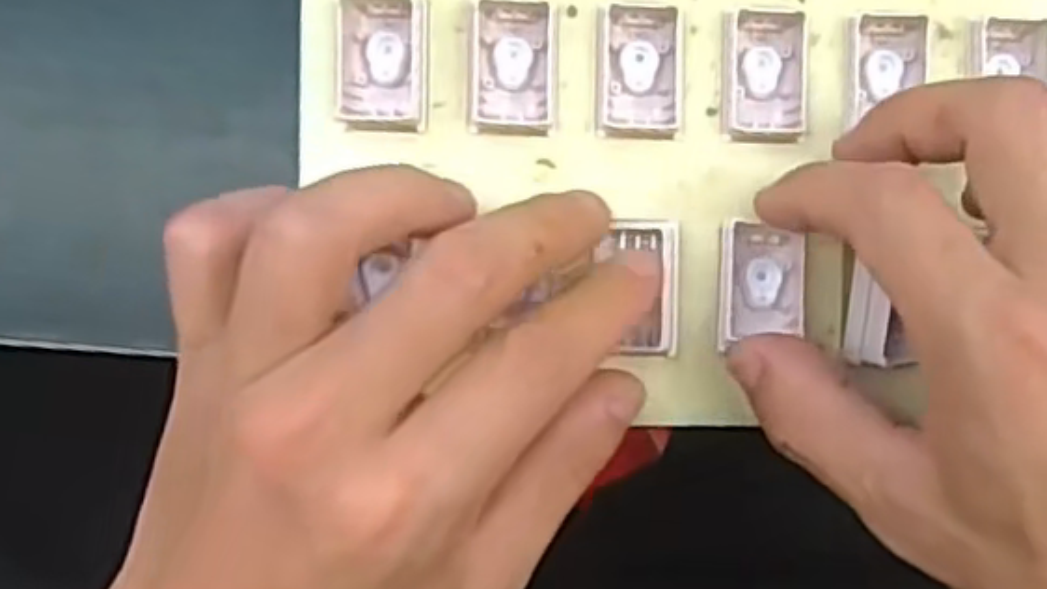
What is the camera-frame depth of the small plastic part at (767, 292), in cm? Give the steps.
Edge pixels: (731, 221), (727, 350)
Real size across the line of sight ≈ 3.2 cm
Apparent size = √((731 - 727)² + (350 - 221)²) = 129 px
Focal length ≈ 1130 px
Depth = focal length · real size / apparent size = 1130 · 3.2 / 129 = 28.0 cm
